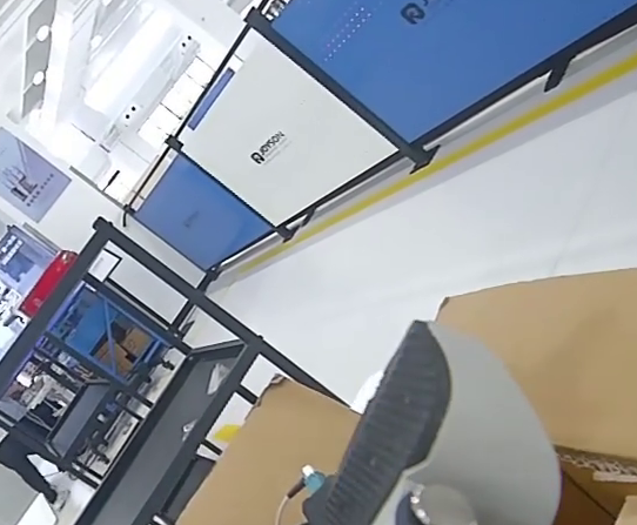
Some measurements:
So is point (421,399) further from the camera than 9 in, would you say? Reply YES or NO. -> NO
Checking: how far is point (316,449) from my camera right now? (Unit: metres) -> roughly 0.525 m
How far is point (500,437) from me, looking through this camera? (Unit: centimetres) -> roughly 8.9 cm
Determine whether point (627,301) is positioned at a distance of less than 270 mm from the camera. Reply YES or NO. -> NO
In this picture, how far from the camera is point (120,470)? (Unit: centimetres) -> roughly 105.8 cm
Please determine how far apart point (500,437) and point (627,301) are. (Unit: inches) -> roughly 14.1 in
